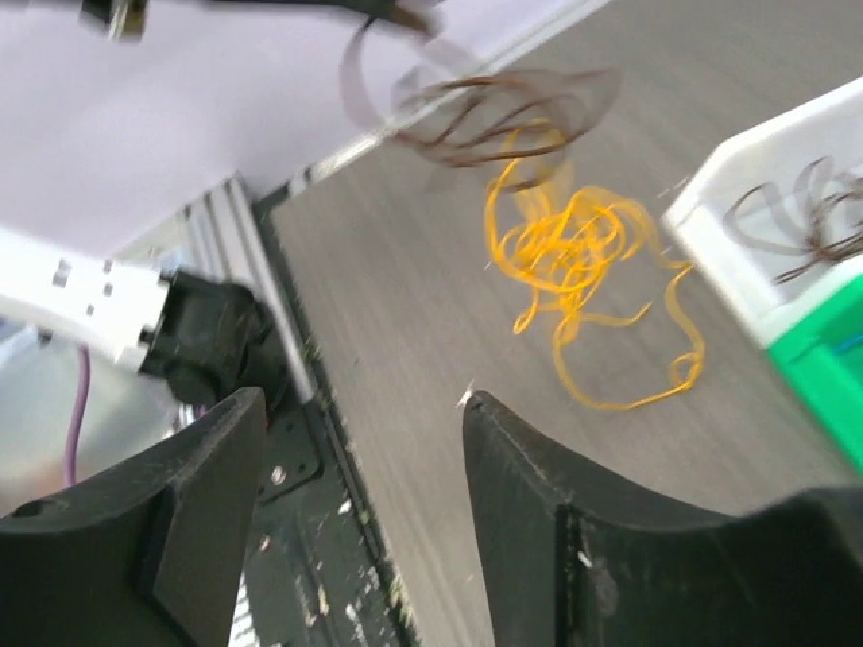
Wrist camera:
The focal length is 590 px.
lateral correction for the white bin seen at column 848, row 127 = Right.
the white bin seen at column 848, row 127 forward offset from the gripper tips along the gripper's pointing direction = 259 mm.
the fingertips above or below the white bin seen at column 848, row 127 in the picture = Below.
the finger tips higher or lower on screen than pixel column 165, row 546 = Higher.
